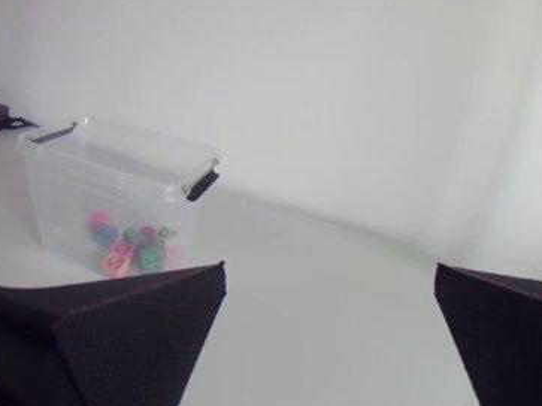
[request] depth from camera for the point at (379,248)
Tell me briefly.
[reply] It's about 716 mm away.
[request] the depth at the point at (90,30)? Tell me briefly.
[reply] 785 mm, roughly.
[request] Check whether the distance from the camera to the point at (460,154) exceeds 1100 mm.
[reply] no
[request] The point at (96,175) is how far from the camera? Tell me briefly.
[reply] The depth is 362 mm.
